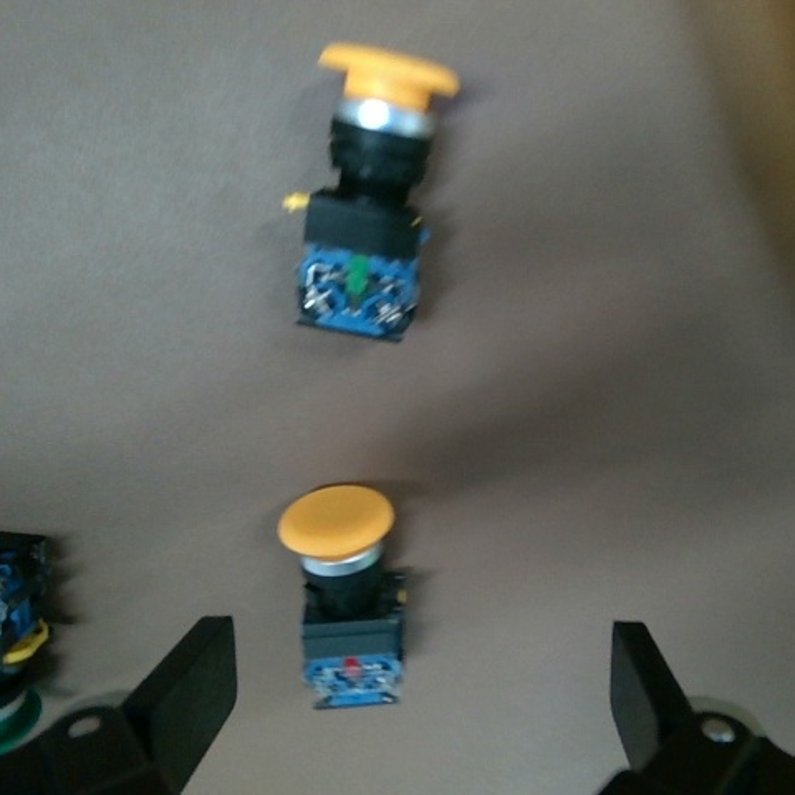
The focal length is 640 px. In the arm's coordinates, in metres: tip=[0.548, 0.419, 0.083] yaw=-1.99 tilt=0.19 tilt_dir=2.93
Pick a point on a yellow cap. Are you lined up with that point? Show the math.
Yellow cap: at (388, 75)
Where the gripper would land: (431, 493)
Gap right in the picture ≈ -0.007 m
Gap up in the picture ≈ 0.138 m
Picture right, in the arm's axes = (cos(yaw), sin(yaw)) = (cos(-1.99), sin(-1.99)) = (-0.407, -0.913)
Picture up, in the arm's axes = (-sin(yaw), cos(yaw)) = (0.913, -0.407)
Move = gap right · picture right + gap up · picture up = -0.007 · (-0.407, -0.913) + 0.138 · (0.913, -0.407) = (0.129, -0.050) m
Target = tip + move = (0.548, 0.419) + (0.129, -0.050) = (0.677, 0.369) m
Length of the move = √(0.129² + (-0.050)²) = 0.138 m
Lined up (within 0.02 m)? 0.138 ≥ 0.02, so no
